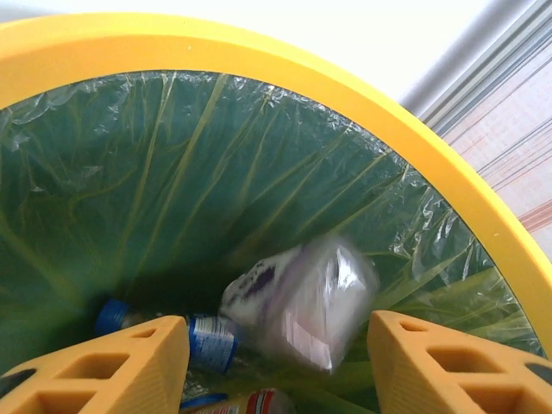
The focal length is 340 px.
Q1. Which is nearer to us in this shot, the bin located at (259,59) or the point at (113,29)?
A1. the point at (113,29)

